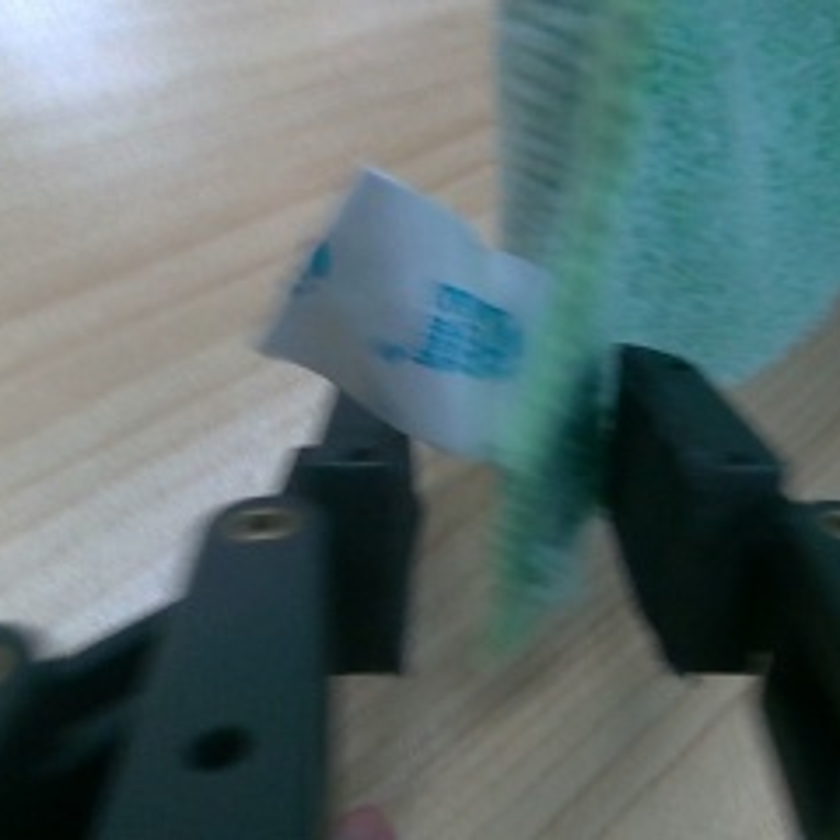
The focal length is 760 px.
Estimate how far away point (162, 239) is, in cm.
14.3
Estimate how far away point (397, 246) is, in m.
0.092
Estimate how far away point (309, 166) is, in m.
0.160
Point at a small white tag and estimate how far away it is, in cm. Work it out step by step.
Location: (411, 306)
Endpoints: (313, 256), (517, 373)
Size in pixels = sqrt((517 - 313)^2 + (373 - 256)^2) = 235 px
Physical size ≈ 2.9 cm
Depth = focal length * physical size / size in pixels = 760 * 2.9 / 235 = 9.4 cm
